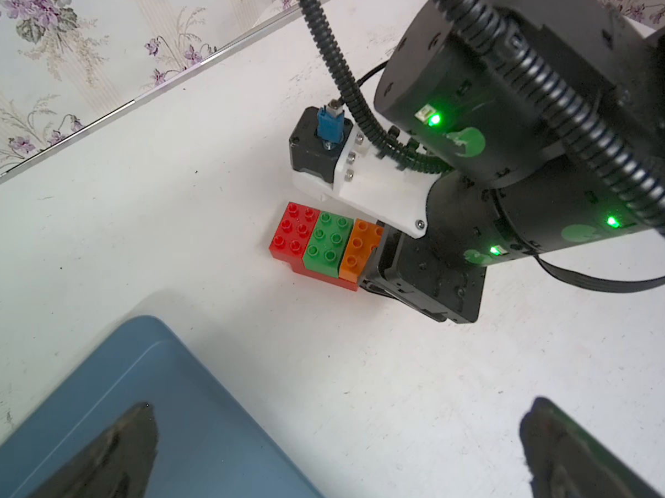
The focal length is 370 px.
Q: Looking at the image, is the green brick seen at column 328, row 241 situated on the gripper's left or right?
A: Left.
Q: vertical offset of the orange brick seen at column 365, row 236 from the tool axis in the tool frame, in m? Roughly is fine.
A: Down by 0.08 m.
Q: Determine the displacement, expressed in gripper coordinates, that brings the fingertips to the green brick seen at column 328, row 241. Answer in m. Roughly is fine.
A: Left by 0.01 m; down by 0.08 m; forward by 0.21 m.
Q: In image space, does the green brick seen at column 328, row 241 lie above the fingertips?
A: Yes.
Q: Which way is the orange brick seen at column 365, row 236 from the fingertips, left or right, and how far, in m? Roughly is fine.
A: Right by 0.02 m.
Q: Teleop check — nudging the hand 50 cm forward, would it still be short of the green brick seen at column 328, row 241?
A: No.
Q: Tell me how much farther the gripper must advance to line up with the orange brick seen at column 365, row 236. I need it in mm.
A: 214 mm.
